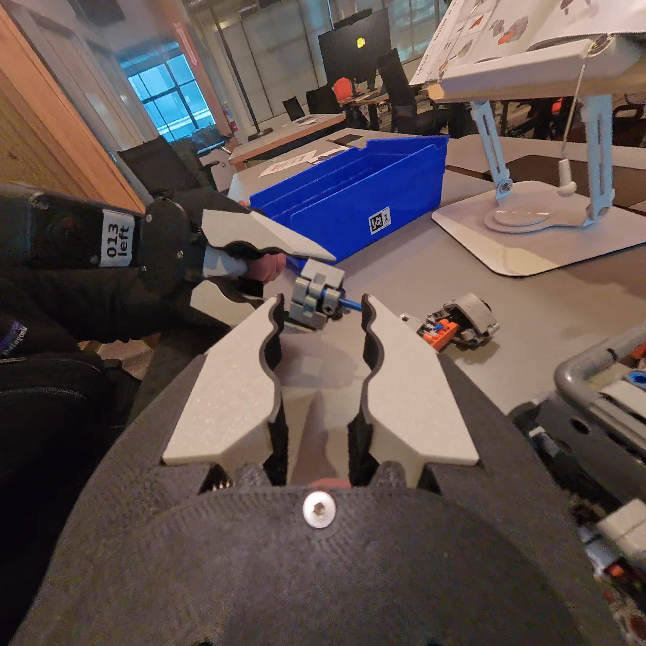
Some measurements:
Looking at this photo, what's the depth of the spot at (58, 301)?
=> 348 mm
i need the depth for the spot at (39, 200)
=> 141 mm
Between the spot at (592, 576) and the spot at (115, 275), which is further from where the shot was taken?
=> the spot at (115, 275)
What's the camera's distance to the spot at (491, 321)?
=> 235 mm
What's the camera's distance to the spot at (207, 448)?
=> 63 mm
please estimate depth for the spot at (62, 303)
=> 352 mm
